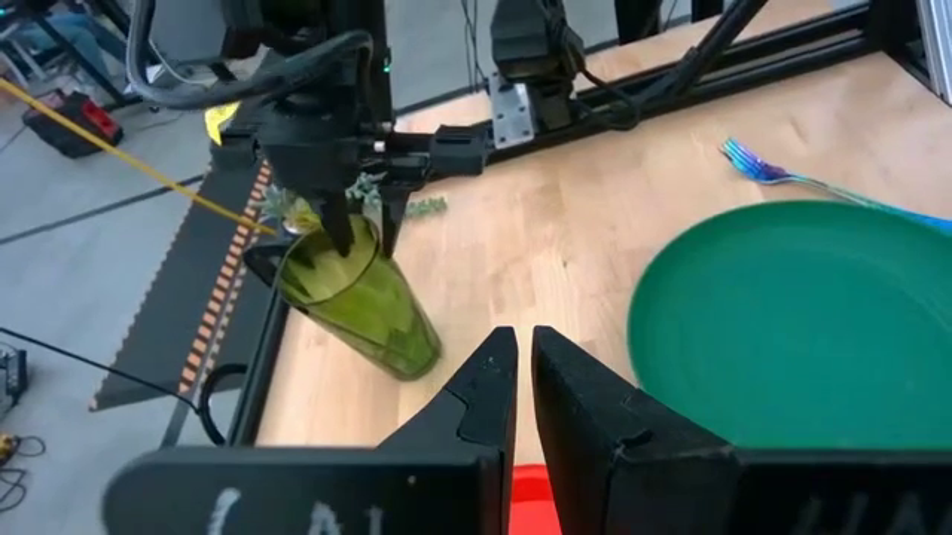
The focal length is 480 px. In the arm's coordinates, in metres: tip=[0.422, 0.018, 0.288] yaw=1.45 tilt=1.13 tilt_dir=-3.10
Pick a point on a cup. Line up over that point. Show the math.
Cup: at (348, 290)
Where the gripper would land: below the picture
Offset right in the picture ≈ -0.154 m
Offset up in the picture ≈ 0.168 m
Picture right, in the arm's axes = (cos(yaw), sin(yaw)) = (cos(1.45), sin(1.45)) = (0.121, 0.993)
Picture up, in the arm's axes = (-sin(yaw), cos(yaw)) = (-0.993, 0.121)
Move = offset right * picture right + offset up * picture up = -0.154 * (0.121, 0.993) + 0.168 * (-0.993, 0.121) = (-0.185, -0.133) m
Goal = tip + move = (0.422, 0.018) + (-0.185, -0.133) = (0.237, -0.115) m
Length of the move = sqrt((-0.185)^2 + (-0.133)^2) = 0.228 m
Lined up already (within 0.02 m)? 0.228 >= 0.02, so no
